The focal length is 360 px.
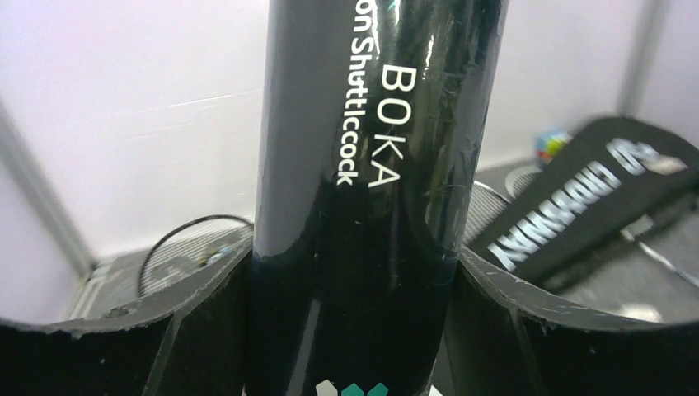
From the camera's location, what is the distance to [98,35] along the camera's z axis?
0.512m

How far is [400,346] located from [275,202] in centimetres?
4.8

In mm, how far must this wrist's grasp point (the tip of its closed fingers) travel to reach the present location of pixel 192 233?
579

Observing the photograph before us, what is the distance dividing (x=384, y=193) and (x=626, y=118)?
0.928 meters

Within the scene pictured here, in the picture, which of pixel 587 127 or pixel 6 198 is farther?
pixel 587 127

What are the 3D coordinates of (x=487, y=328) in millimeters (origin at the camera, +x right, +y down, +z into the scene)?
(35, 34, 93)

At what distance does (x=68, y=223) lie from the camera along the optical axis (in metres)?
0.613

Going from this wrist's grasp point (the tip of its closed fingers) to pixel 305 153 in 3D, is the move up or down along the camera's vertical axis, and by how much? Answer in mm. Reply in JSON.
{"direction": "up", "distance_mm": 29}

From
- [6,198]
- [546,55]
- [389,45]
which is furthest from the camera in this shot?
[546,55]

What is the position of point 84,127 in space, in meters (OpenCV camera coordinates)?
(-0.429, -0.114, 0.559)

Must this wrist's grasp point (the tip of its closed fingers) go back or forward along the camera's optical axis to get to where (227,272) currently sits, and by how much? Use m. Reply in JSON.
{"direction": "back", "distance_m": 0.046}

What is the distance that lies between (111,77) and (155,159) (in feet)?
0.459

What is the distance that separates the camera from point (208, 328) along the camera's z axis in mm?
89

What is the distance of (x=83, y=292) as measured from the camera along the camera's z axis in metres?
0.591

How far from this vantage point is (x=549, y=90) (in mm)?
764

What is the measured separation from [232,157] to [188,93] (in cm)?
12.7

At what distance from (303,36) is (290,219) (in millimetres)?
42

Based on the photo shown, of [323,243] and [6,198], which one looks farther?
[6,198]

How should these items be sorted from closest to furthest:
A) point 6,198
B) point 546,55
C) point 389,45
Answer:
point 389,45
point 6,198
point 546,55

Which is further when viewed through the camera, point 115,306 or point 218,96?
point 218,96

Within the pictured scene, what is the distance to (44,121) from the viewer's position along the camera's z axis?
1.772 ft

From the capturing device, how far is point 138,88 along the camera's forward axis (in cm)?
55.6

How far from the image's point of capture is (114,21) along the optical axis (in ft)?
1.671

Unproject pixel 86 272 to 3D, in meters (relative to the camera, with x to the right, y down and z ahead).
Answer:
(-0.488, 0.133, 0.640)

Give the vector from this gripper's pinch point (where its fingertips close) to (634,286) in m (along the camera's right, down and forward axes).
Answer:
(0.358, 0.093, 0.301)

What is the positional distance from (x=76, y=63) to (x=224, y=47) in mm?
212

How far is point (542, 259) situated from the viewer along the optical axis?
1.566 ft
